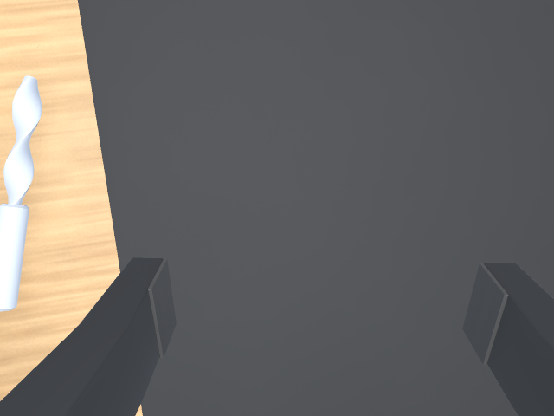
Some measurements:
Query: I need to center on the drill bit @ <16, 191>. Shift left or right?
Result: left
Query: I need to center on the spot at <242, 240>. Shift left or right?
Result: left
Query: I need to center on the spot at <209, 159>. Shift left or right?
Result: left
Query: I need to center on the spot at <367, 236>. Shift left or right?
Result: right
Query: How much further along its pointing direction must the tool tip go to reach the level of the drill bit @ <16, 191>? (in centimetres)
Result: 6.7 cm more.
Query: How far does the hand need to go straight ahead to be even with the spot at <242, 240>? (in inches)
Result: Looks like 3.1 in.
